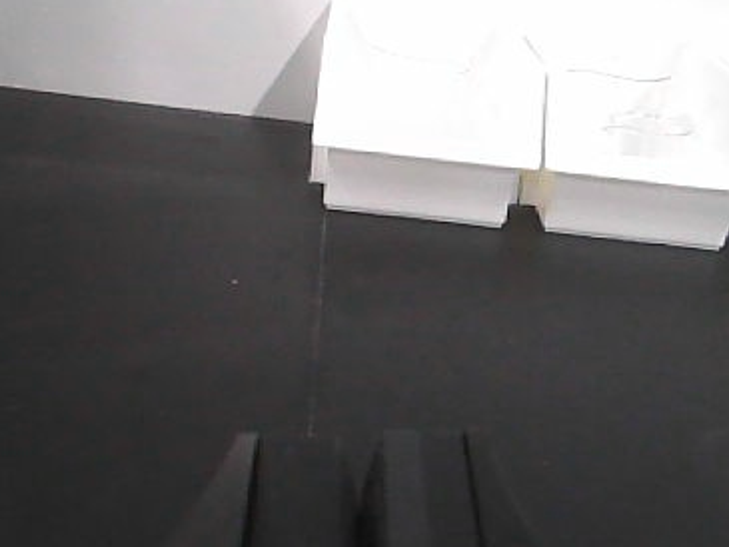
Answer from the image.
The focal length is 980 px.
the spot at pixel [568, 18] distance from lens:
84.5 centimetres
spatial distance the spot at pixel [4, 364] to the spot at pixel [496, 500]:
40.7 centimetres
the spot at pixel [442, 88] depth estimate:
83.8 centimetres
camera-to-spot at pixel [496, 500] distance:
10.0 centimetres
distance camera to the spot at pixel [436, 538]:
9.3 centimetres
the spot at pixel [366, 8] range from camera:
82.8 centimetres
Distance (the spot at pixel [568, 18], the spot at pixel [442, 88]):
12.4 centimetres
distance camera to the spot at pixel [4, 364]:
46.4 centimetres
